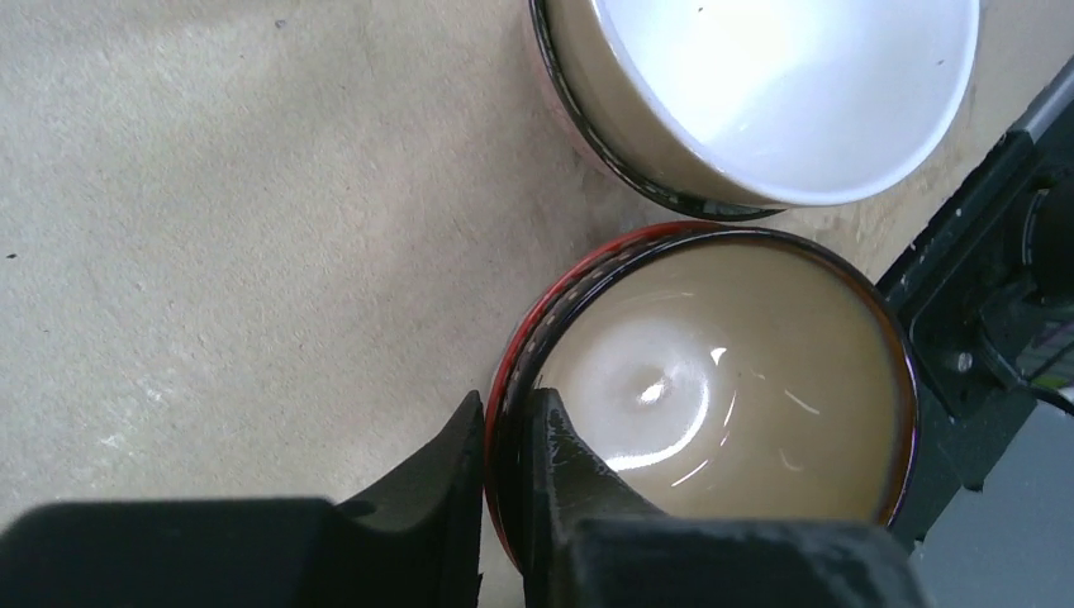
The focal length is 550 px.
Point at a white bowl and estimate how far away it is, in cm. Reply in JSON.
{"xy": [770, 101], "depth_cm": 16.3}
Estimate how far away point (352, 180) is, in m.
0.166
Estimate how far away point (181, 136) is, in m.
0.149
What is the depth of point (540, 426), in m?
0.113
